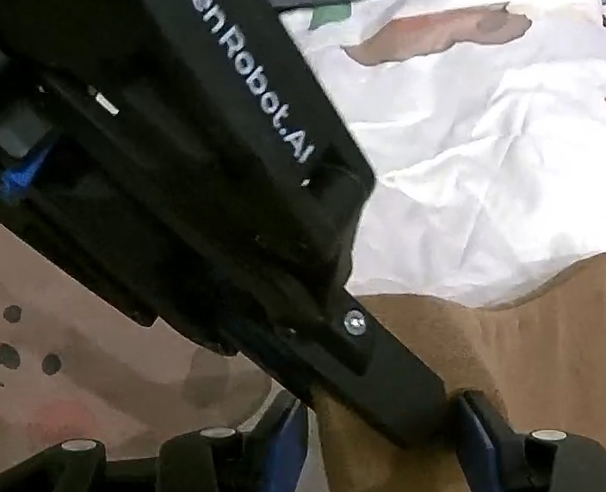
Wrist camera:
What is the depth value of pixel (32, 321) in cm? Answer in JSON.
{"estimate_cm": 32.5}
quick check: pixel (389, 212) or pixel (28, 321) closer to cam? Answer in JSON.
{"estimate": "pixel (28, 321)"}
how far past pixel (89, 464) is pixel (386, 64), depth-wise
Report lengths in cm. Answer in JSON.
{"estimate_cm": 44.8}
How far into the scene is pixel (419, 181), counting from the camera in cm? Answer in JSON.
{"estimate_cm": 44.3}
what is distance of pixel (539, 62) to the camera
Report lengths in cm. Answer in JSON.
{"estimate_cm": 50.1}
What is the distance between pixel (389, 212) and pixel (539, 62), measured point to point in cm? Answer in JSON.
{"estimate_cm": 21.5}
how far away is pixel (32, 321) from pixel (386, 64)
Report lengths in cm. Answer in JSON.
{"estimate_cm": 36.4}
